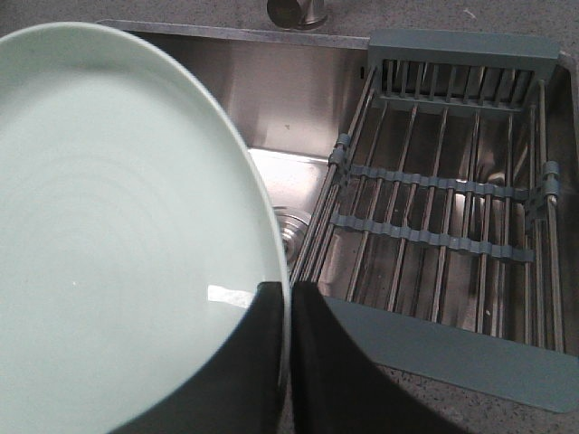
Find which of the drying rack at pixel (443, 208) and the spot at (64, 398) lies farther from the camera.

Out of the drying rack at pixel (443, 208) and the spot at (64, 398), the one further from the camera is the drying rack at pixel (443, 208).

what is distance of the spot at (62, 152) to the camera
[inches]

The depth of the spot at (62, 152) is 7.1 inches.

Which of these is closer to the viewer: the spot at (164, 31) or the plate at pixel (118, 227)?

Comparing the spot at (164, 31) and the plate at pixel (118, 227), the smaller distance from the camera belongs to the plate at pixel (118, 227).

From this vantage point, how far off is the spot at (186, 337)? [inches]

The depth of the spot at (186, 337) is 6.2 inches.

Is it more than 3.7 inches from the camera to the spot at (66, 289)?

Yes.

